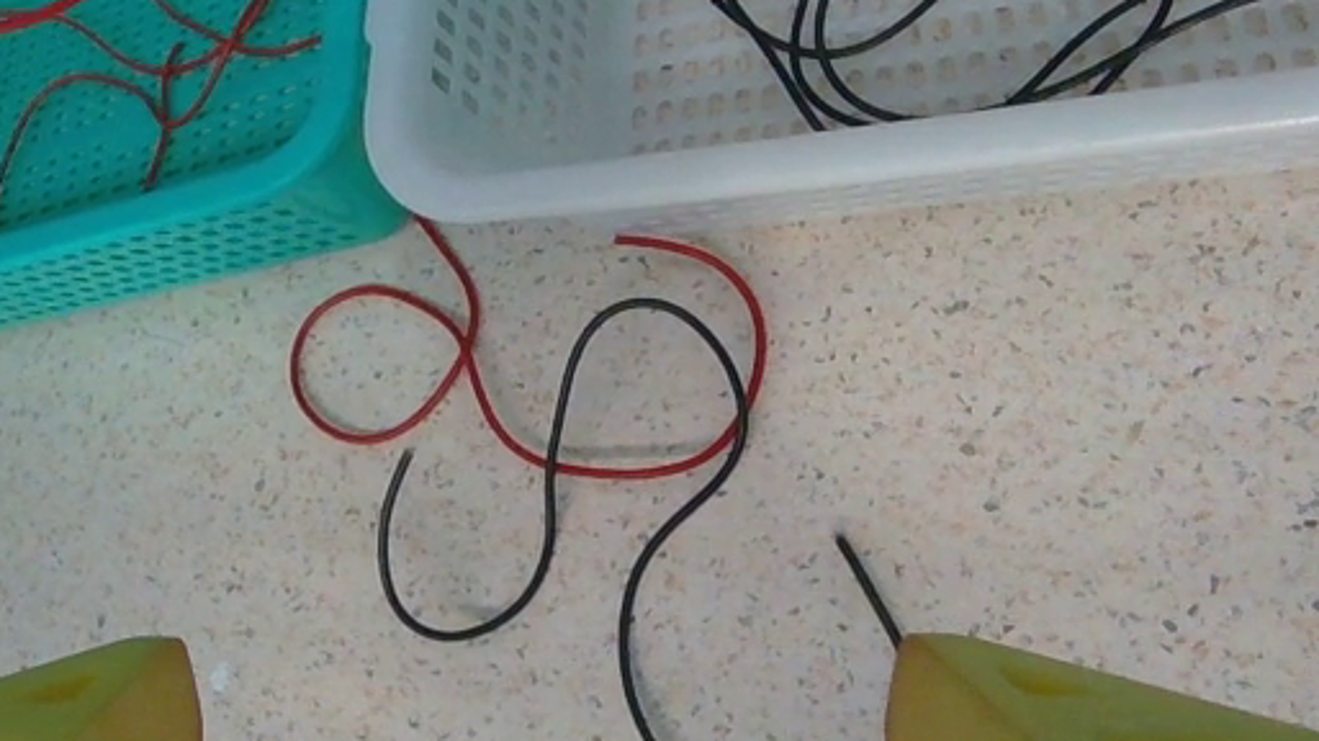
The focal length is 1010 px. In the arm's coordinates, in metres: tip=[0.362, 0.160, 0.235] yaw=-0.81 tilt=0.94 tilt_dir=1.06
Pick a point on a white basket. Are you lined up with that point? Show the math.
White basket: pixel (559, 68)
Spot straight below the gripper: (836, 735)
Gap right in the image ~ -0.061 m
Gap up in the image ~ 0.216 m
Image right, in the arm's axes = (cos(yaw), sin(yaw)) = (cos(-0.81), sin(-0.81)) = (0.689, -0.724)
Image up, in the arm's axes = (-sin(yaw), cos(yaw)) = (0.724, 0.689)
Move = gap right * image right + gap up * image up = -0.061 * (0.689, -0.724) + 0.216 * (0.724, 0.689) = (0.114, 0.193) m
New position = tip + move = (0.362, 0.160) + (0.114, 0.193) = (0.476, 0.353) m
Length of the move = sqrt(0.114**2 + 0.193**2) = 0.224 m
Lined up (within 0.02 m)? 0.224 >= 0.02, so no
